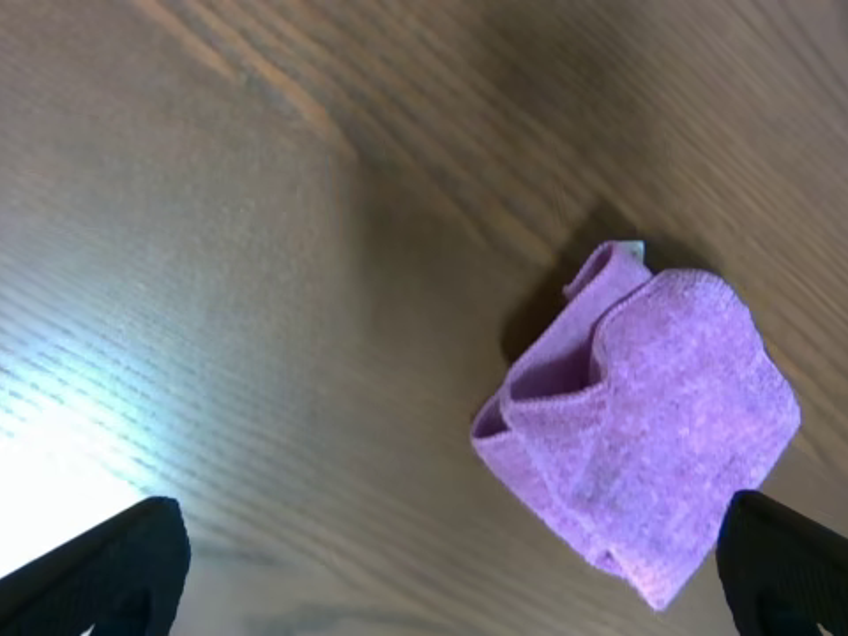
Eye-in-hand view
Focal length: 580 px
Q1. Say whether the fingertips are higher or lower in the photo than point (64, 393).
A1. lower

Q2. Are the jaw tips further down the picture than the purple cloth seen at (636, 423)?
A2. yes

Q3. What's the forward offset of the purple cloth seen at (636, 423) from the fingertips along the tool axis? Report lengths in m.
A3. roughly 0.163 meters

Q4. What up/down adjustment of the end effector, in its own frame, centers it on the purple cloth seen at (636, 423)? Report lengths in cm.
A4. down: 10.0 centimeters

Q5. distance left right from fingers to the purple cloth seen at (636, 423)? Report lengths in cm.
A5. right: 9.7 centimeters

